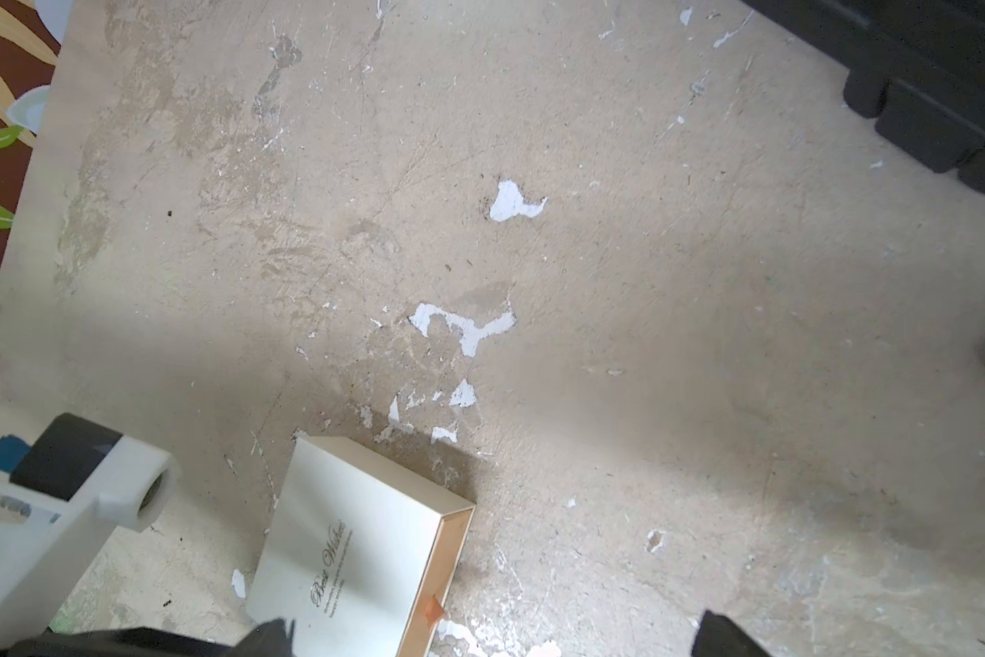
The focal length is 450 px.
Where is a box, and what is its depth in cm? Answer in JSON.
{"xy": [353, 569], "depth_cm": 20.9}
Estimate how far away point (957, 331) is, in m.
0.16
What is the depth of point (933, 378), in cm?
16.0
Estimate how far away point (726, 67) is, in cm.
19.9
